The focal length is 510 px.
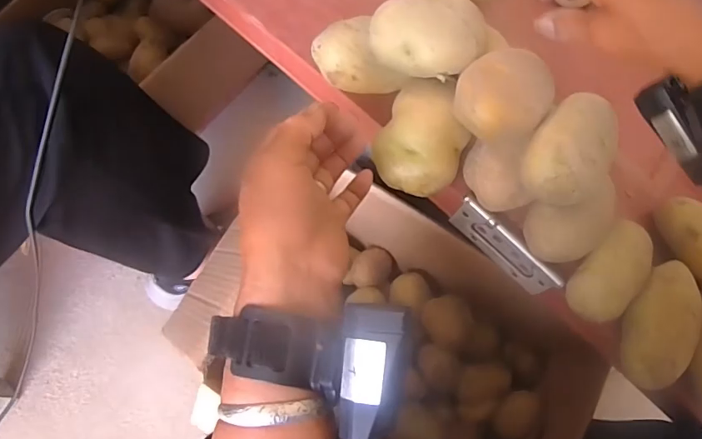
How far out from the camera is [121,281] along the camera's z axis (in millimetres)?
730

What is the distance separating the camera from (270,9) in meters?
0.43

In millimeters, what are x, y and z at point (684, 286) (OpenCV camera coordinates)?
(258, 53, 336)

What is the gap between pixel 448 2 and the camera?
13.61 inches

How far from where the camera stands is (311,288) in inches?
10.21

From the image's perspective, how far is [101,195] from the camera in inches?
16.35

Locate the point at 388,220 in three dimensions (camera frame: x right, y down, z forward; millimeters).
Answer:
(48, 1, 650)

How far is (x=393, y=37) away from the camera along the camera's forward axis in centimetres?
33.4

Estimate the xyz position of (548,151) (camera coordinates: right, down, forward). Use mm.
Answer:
(131, -46, 321)

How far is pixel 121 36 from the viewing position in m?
0.61

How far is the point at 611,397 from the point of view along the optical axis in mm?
506

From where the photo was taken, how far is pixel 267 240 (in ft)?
0.83
